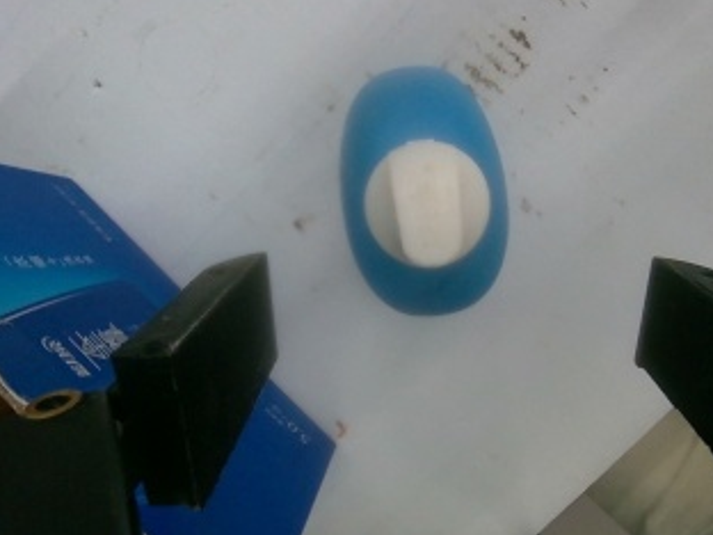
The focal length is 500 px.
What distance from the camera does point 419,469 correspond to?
325mm

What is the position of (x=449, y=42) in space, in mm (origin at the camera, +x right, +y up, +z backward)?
(58, 140, -303)

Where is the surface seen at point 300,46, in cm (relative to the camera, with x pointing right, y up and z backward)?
(-3.4, 13.8, -31.4)

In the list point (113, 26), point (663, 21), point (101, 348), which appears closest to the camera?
point (101, 348)

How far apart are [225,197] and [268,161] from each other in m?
0.036

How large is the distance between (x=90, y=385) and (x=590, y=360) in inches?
10.84

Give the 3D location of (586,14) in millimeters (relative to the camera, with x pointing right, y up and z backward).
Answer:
(142, 156, -292)

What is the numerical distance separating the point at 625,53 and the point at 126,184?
0.325 m

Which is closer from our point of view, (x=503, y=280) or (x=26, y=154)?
(x=503, y=280)

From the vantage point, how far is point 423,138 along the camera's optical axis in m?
0.130

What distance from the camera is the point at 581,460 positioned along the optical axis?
313 mm

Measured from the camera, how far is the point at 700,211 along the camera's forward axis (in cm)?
29.2

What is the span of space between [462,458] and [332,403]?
0.306 ft

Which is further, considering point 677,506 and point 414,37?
point 677,506

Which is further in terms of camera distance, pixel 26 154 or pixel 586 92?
pixel 26 154

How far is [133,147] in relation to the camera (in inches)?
13.02

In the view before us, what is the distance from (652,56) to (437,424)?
0.884 feet

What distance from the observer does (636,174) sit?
11.63 inches

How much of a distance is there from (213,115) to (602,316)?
0.915 ft

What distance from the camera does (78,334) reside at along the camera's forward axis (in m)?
0.220

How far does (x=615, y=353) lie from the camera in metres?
0.305

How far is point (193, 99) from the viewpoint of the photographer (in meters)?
0.324

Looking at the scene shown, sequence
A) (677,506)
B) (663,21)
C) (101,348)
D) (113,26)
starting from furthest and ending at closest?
(677,506), (113,26), (663,21), (101,348)
